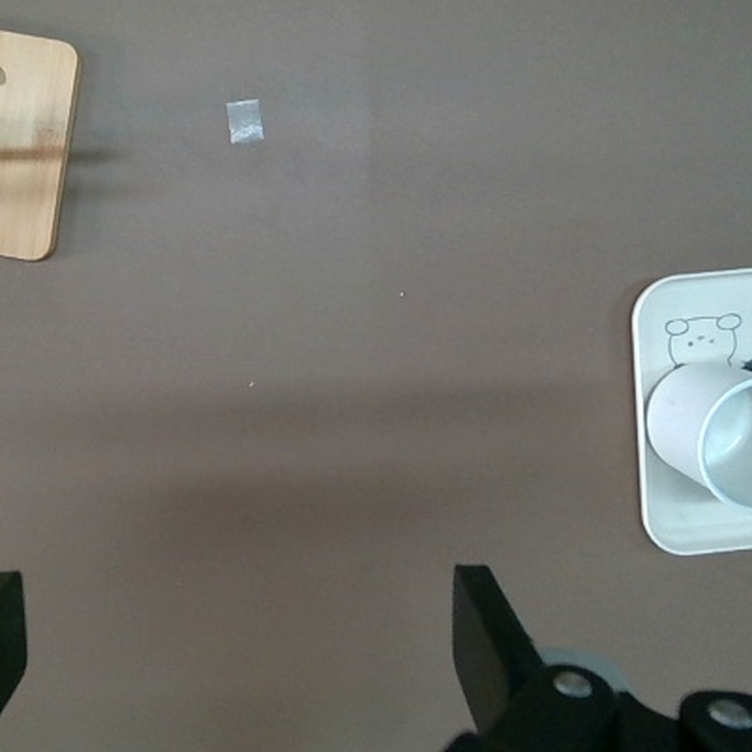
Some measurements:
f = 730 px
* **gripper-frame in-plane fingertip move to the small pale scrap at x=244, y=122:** left 2.3 centimetres / up 16.6 centimetres
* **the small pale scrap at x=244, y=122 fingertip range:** 41.9 centimetres
